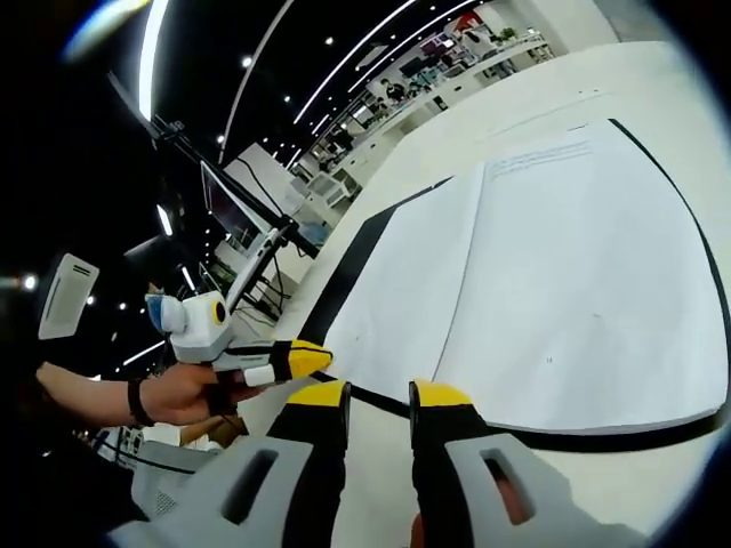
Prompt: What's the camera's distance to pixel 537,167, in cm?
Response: 18.3 cm.

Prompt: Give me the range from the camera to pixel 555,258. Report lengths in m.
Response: 0.123 m.

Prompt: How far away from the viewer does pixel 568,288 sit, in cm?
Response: 10.5 cm.

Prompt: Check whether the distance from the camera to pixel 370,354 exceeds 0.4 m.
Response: No.

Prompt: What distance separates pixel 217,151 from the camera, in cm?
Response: 319.1 cm.

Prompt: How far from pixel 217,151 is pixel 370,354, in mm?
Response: 4716 mm.

